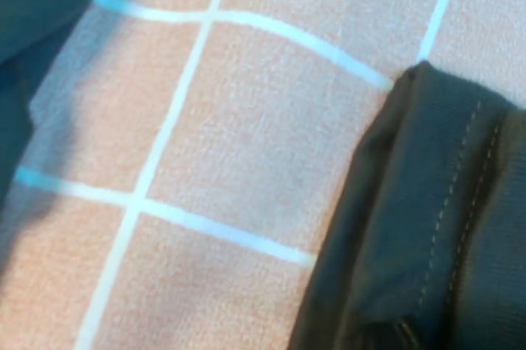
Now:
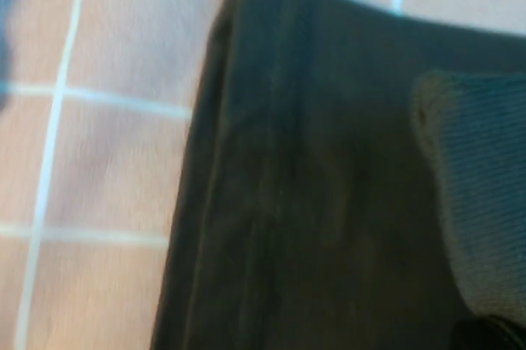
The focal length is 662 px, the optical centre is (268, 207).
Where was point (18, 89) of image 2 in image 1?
[76, 191]
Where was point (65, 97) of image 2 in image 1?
[143, 215]
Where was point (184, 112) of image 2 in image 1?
[303, 259]
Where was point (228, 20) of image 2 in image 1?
[388, 137]
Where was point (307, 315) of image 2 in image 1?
out of view
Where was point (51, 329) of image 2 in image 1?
out of view
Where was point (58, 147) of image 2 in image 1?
[117, 286]
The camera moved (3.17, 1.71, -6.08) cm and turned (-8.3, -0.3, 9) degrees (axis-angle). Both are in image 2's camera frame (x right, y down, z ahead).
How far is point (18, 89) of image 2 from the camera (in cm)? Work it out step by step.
Same point in image 1: (76, 191)
Lens distortion: small
Without the rotation = (76, 191) rotated by (8.3, 0.3, -9) degrees = (70, 125)
Parallax in x = 70 - 18 = 52 px
Pixels from centre = 70 - 268 = -198 px
Depth = (focal length · move right - pixels from centre · move ahead) / parallax = (662 · 3.17 - (-198) · (-6.08)) / 52 = (2098.54 - 1203.84) / 52 = 894.7 / 52 = 17.2 cm
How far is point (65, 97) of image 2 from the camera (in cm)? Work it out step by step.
Same point in image 1: (143, 215)
Lens distortion: small
Without the rotation = (143, 215) rotated by (8.3, 0.3, -9) degrees = (141, 138)
Parallax in x = 141 - 65 = 76 px
Pixels from centre = 141 - 268 = -127 px
Depth = (focal length · move right - pixels from centre · move ahead) / parallax = (662 · 3.17 - (-127) · (-6.08)) / 76 = (2098.54 - 772.16) / 76 = 1326.38 / 76 = 17.5 cm
